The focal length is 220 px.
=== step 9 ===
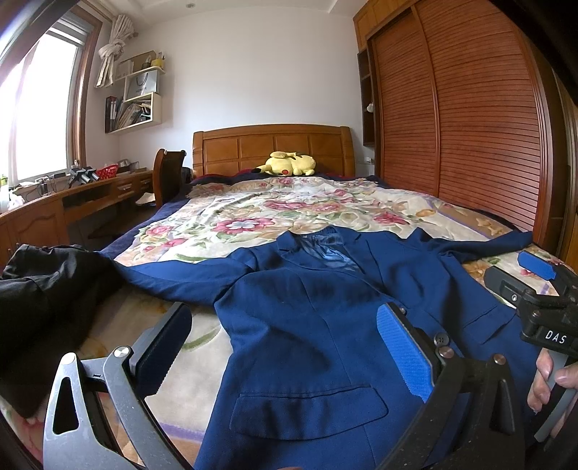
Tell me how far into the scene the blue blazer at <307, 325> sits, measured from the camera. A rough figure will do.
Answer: 26 centimeters
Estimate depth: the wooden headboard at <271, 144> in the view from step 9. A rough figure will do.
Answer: 175 centimeters
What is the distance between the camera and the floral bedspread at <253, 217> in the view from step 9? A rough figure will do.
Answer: 81 centimeters
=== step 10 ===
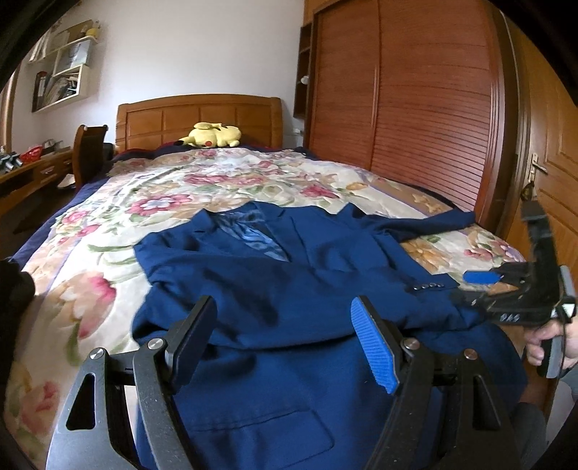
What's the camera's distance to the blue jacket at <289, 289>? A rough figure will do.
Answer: 28 centimeters
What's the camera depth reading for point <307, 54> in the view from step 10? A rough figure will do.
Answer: 145 centimeters
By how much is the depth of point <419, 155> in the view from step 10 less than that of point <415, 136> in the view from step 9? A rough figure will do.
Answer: 29 centimeters
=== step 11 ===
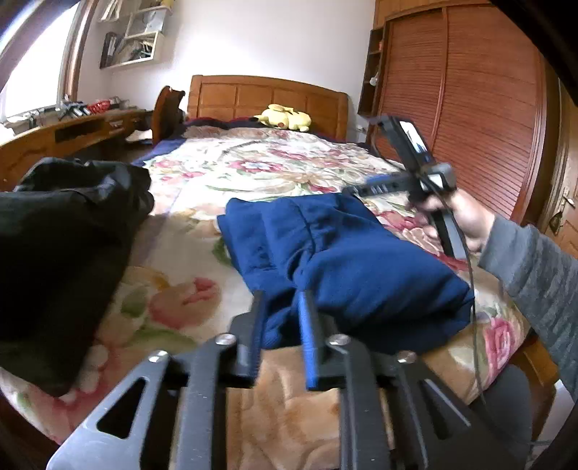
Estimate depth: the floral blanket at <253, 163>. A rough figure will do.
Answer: 74 centimeters
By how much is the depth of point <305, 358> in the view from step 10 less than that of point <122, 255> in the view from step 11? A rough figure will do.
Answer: 3 centimeters
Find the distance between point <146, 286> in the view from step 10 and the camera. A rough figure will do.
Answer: 28 centimeters
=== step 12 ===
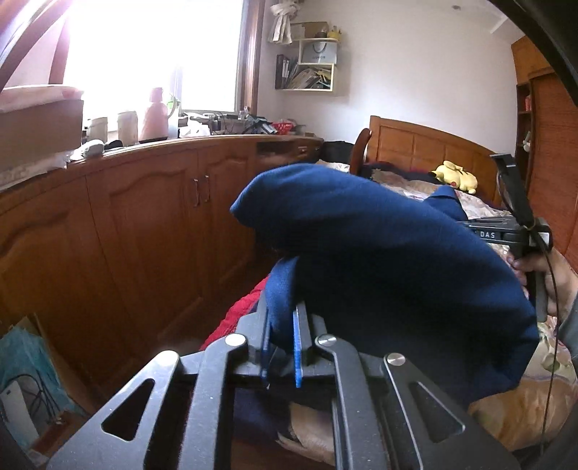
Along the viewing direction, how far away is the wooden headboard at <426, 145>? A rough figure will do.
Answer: 148 centimeters
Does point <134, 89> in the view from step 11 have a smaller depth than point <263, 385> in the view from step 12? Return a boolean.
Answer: false
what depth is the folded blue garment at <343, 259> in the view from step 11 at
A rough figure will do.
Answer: 15 centimeters
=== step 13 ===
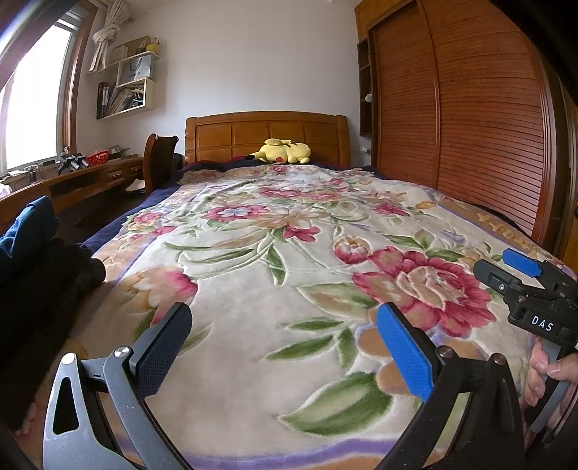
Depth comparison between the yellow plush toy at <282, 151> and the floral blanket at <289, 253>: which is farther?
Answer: the yellow plush toy
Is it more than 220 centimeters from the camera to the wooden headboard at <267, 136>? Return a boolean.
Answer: false
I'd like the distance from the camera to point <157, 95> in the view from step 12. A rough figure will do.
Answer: 65 centimeters
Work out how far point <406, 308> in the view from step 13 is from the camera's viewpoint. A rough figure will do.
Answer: 23 centimeters
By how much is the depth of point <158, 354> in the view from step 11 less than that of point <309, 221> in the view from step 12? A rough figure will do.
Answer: 4 centimeters
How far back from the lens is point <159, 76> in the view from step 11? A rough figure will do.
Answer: 128 centimeters
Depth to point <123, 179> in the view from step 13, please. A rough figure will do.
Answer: 129 centimeters
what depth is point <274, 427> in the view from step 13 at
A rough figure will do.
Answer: 12 centimeters
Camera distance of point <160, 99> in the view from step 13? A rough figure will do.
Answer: 144 centimeters
